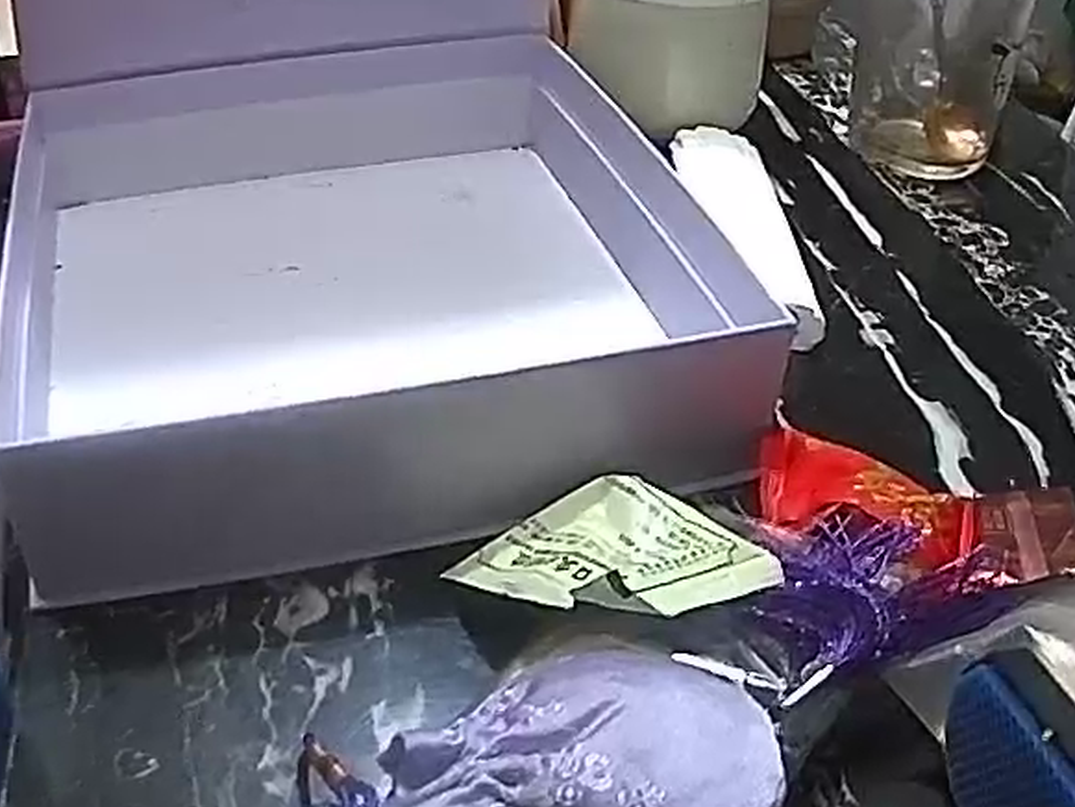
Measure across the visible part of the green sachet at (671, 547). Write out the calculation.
Physical size ≈ 7.4 cm
Opposite edges: (495, 537), (772, 553)
Size in pixels = √((772 - 495)² + (553 - 537)²) = 277 px
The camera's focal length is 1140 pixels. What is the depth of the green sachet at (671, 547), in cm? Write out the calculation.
Depth = focal length · physical size / size in pixels = 1140 · 7.4 / 277 = 30.5 cm
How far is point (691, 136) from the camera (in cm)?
48.1
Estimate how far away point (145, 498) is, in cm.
27.9
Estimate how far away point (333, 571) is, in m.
0.308
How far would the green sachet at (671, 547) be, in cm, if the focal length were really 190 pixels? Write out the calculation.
Depth = focal length · physical size / size in pixels = 190 · 7.4 / 277 = 5.1 cm
